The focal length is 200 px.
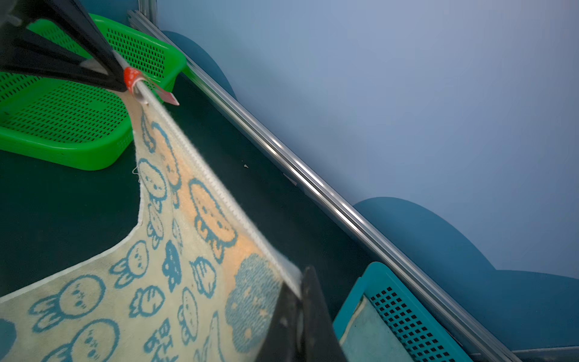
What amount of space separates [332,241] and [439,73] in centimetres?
36.3

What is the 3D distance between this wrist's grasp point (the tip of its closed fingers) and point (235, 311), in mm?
37

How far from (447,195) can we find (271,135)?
0.376m

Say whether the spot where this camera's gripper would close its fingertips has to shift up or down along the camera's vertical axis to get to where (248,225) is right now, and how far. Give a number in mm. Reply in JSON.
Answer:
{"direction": "up", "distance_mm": 27}

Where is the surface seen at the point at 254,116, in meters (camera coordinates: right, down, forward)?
(-0.096, -0.125, 0.518)

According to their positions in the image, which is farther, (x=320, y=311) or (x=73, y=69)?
(x=73, y=69)

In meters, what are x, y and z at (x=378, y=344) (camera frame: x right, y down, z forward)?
(0.145, 0.273, 0.337)

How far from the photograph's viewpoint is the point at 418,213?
404 millimetres

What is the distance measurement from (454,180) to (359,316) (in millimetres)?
271

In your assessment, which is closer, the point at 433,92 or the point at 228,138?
the point at 433,92

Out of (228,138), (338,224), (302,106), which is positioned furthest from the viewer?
(228,138)

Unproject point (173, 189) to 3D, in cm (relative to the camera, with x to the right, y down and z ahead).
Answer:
(-9.1, 1.5, 15.5)

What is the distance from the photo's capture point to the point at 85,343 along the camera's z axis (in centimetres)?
24.9

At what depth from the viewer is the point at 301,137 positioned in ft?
1.618

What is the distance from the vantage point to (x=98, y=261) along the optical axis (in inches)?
11.65

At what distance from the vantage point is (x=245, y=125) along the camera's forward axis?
20.18 inches

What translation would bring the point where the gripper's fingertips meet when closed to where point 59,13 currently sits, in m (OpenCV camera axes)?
(-0.121, -0.127, 0.012)

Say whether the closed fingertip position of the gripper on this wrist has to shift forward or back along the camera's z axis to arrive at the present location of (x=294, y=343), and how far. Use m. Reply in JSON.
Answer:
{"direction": "back", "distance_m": 0.034}

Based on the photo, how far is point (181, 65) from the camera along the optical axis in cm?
48.8

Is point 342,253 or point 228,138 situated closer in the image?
point 342,253

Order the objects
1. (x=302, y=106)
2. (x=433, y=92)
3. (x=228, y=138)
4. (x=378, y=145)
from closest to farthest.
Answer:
(x=433, y=92), (x=378, y=145), (x=302, y=106), (x=228, y=138)

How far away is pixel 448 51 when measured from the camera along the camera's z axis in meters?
0.284

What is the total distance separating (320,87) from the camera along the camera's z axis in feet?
1.355

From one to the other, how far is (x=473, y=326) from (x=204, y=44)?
0.844m

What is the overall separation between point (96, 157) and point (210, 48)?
368mm

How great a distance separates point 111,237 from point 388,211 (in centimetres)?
51.1

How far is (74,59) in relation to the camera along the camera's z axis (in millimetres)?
138
